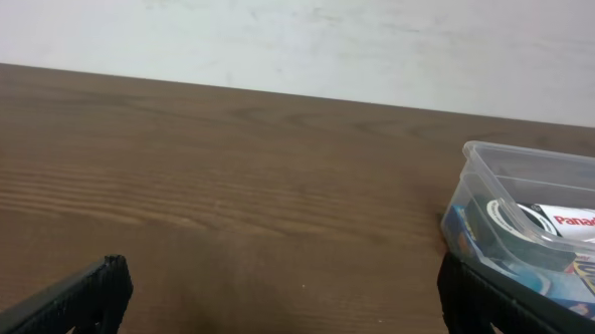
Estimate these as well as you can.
**Question:** How far is the container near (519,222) displaced sideways from the gripper fingers? Report lengths in mm.
**Answer:** Just about 179 mm to the right.

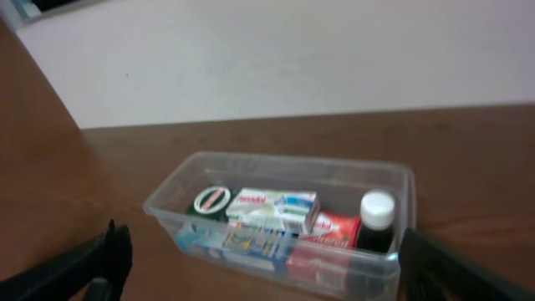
**Question:** How far is the container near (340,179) displaced sideways from the gripper fingers? Report lengths in mm.
**Answer:** Just about 96 mm to the right.

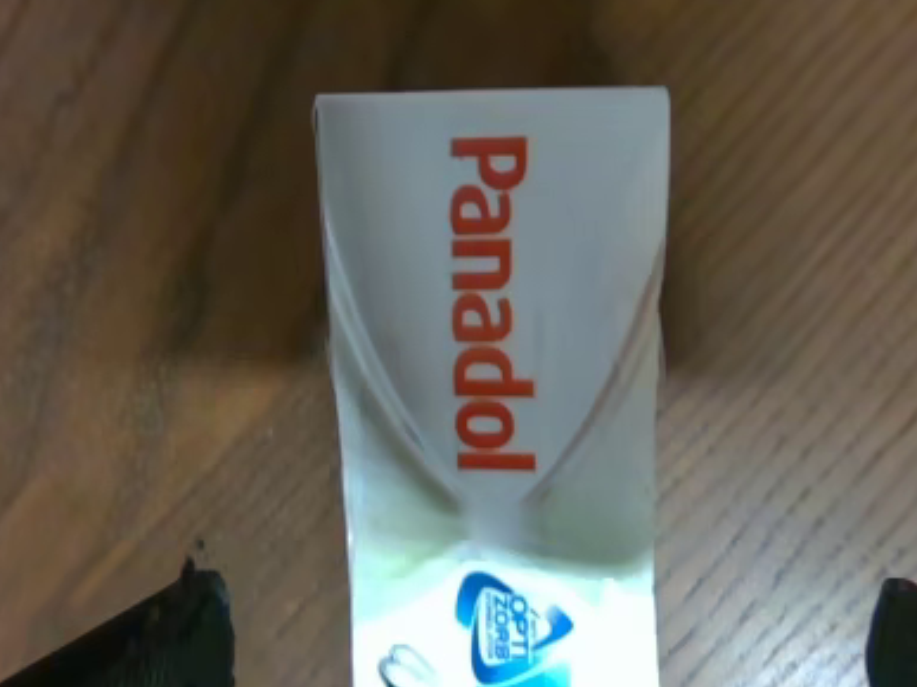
**Question:** How far is the Panadol box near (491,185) displaced sideways from the gripper fingers? Report lengths in mm.
**Answer:** Just about 8 mm to the left.

